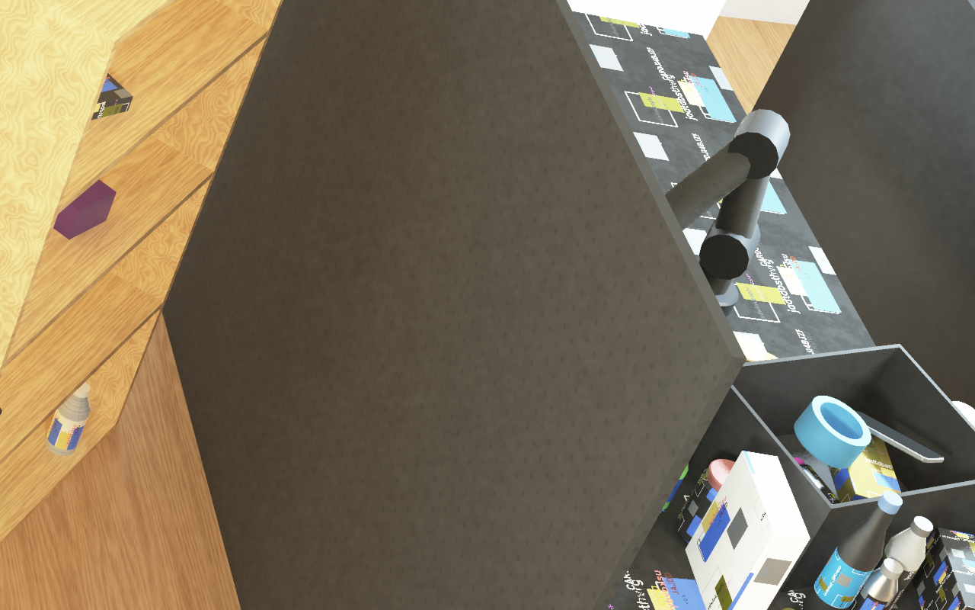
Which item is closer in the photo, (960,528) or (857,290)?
(960,528)

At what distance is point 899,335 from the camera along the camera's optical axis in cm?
467.6

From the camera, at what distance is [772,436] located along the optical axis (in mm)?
3754

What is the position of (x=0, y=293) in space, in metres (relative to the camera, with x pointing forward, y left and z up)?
(3.805, 0.710, 0.016)

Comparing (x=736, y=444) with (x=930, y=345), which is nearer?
(x=736, y=444)

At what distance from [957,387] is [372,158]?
109.5 cm

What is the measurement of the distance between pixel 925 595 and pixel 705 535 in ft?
1.257

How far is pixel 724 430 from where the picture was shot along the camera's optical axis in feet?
12.562

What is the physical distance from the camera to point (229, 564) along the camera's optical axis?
4636 mm

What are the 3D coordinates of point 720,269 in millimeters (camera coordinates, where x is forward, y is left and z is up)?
(4209, -376, 57)

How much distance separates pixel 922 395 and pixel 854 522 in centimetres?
38.5

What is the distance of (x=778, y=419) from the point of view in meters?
4.030

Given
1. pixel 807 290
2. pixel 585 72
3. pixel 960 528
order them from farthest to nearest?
pixel 807 290, pixel 960 528, pixel 585 72

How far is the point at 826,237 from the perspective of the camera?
4.926 metres

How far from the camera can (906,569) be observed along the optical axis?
373.9 cm

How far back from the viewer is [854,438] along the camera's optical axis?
387.6 cm

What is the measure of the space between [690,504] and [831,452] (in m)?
0.233
